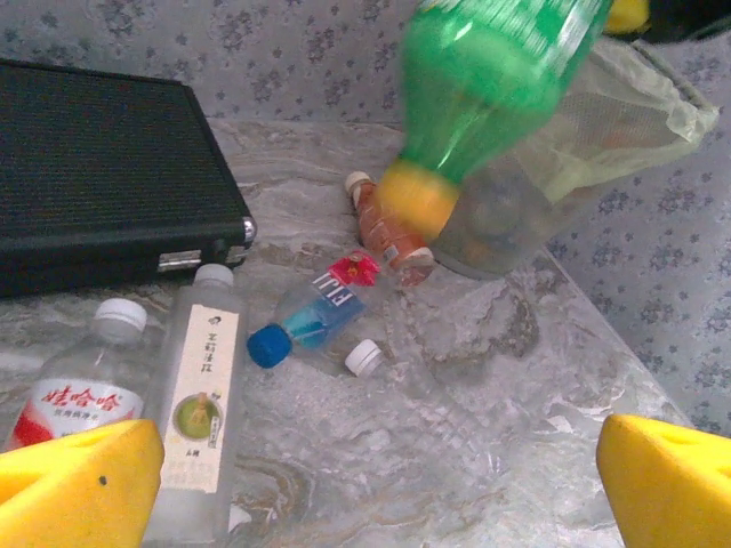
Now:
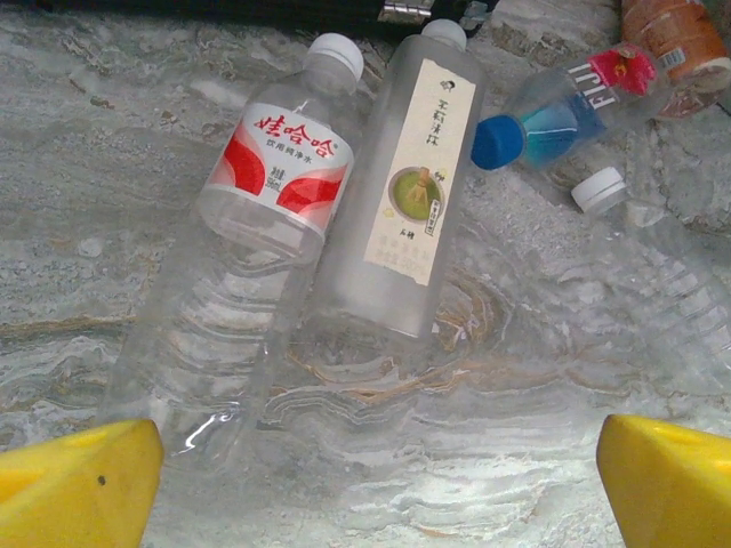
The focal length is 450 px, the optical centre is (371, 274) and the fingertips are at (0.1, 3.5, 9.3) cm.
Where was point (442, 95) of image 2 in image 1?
[211, 329]
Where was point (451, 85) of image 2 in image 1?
[218, 319]
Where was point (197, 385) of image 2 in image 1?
out of view
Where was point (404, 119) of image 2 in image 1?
[181, 358]
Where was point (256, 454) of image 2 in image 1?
out of view
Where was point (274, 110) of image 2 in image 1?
[60, 382]
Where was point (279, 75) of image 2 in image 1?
[67, 343]
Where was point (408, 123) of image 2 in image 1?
[184, 360]
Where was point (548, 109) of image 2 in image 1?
[302, 313]
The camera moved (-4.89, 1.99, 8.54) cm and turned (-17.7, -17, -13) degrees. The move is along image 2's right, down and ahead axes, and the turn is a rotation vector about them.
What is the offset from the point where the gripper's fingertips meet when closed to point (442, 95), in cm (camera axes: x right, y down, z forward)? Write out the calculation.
Match in image 1: (211, 329)
Lens distortion: small
Corrected for the turn = (211, 329) rotated by (17.7, 17, 13) degrees = (357, 168)
Disparity in x = 357 − 442 = -85 px
Pixels from centre = 357 − 371 = -14 px
Depth = (focal length × move right − pixels from centre × move ahead) ÷ disparity = (450 × (-4.89) − (-14) × 8.54) ÷ (-85) = (-2200.5 − (-119.56)) ÷ (-85) = -2080.94 ÷ (-85) = 24.5 cm
Right of the camera = (x − centre x) × depth ÷ focal length = (442 − 371) × 24.5 ÷ 450 = 3.9 cm
Down from the camera = (y − centre y) × depth ÷ focal length = (95 − 274) × 24.5 ÷ 450 = -9.7 cm
From the fingertips = (right, down, depth) − fingertips = (3.9, -9.7, 24.5) − (0.1, 3.5, 9.3) = (3.8, -13.2, 15.2) cm
Between the fingers? no
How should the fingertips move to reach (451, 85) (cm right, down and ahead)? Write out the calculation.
Match in image 1: (218, 319)
Lens distortion: small
Corrected for the turn = (218, 319) rotated by (17.7, 17, 13) degrees = (365, 160)
Disparity in x = 365 − 451 = -86 px
Pixels from centre = 365 − 371 = -6 px
Depth = (focal length × move right − pixels from centre × move ahead) ÷ disparity = (450 × (-4.89) − (-6) × 8.54) ÷ (-86) = (-2200.5 − (-51.24)) ÷ (-86) = -2149.26 ÷ (-86) = 25.0 cm
Right of the camera = (x − centre x) × depth ÷ focal length = (451 − 371) × 25.0 ÷ 450 = 4.4 cm
Down from the camera = (y − centre y) × depth ÷ focal length = (85 − 274) × 25.0 ÷ 450 = -10.5 cm
From the fingertips = (right, down, depth) − fingertips = (4.4, -10.5, 25.0) − (0.1, 3.5, 9.3) = (4.3, -14.0, 15.7) cm
Between the fingers? no
